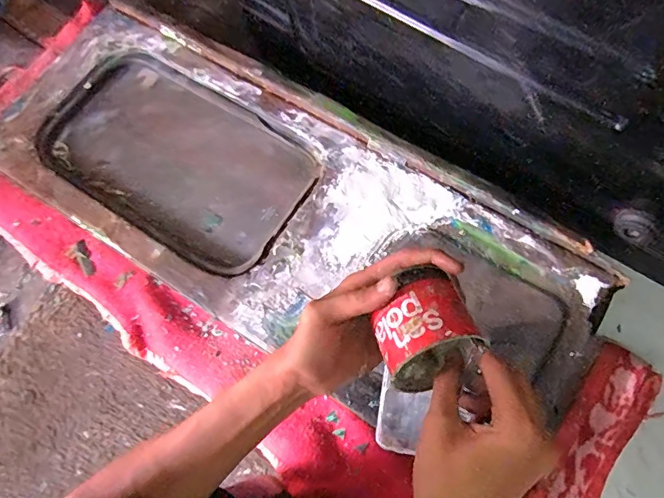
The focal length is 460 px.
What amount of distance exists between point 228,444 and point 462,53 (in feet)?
1.865

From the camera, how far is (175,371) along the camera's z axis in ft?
2.367

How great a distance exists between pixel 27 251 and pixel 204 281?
0.354 metres

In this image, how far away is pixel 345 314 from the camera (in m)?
0.318

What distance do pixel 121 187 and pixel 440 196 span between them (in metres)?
0.510

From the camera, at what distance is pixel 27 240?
81.6 cm

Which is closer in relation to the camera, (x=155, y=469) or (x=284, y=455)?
(x=155, y=469)

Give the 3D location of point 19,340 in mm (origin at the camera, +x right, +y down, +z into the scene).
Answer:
(-950, 285, 1440)

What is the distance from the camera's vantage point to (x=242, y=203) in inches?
28.86

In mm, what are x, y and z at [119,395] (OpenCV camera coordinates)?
(-629, 440, 1368)

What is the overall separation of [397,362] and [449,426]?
0.169 feet

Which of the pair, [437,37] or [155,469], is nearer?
[155,469]

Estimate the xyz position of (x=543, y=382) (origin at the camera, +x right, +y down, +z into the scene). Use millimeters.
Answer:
(280, 177, 576)

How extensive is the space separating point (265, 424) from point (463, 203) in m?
0.463

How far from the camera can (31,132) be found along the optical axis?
81.2cm

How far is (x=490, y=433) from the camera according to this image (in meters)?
0.258

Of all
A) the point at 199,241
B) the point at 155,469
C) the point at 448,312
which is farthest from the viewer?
the point at 199,241

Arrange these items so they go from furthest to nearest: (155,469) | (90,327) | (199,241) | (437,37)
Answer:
(90,327) → (199,241) → (437,37) → (155,469)

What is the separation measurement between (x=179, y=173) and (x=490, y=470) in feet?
2.155

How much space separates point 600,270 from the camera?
0.621 metres

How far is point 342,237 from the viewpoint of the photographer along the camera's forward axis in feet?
2.276

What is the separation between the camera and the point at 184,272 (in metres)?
0.692

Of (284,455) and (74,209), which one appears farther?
(74,209)
